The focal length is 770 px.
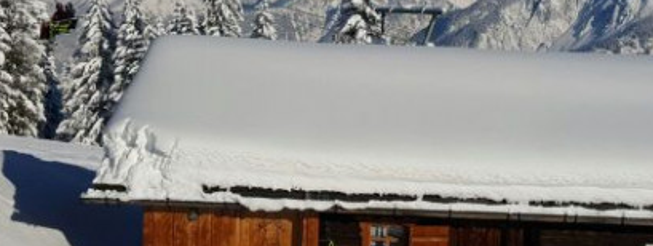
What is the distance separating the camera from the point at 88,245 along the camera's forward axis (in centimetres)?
1380

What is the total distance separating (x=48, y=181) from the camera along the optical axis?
16985mm

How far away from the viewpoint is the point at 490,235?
40.5 feet

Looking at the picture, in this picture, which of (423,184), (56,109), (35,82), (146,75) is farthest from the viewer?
(56,109)

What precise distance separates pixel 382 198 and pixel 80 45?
3724 cm

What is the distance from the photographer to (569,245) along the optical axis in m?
12.4

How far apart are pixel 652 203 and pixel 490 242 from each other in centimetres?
265

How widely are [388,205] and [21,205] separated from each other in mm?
6892

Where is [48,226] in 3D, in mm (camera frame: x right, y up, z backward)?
(-4643, -1725, -13824)

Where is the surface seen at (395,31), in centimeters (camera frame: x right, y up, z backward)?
(398, 528, -4415)

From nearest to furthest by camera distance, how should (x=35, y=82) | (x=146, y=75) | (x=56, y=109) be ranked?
(x=146, y=75) < (x=35, y=82) < (x=56, y=109)

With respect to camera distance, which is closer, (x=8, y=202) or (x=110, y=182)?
(x=110, y=182)

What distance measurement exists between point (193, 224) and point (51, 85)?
127ft

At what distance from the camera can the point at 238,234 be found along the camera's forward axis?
39.2ft

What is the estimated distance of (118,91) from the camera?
139ft

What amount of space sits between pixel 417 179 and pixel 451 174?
505 millimetres

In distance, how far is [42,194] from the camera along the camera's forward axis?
51.1ft

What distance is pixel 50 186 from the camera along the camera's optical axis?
16574 mm

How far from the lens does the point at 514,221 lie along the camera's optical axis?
12.1 m

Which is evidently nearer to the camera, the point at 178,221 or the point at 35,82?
the point at 178,221

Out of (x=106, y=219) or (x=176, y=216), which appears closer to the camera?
(x=176, y=216)

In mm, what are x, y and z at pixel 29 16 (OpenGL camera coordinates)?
(-14894, 5424, -41024)

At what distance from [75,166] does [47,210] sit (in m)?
6.54
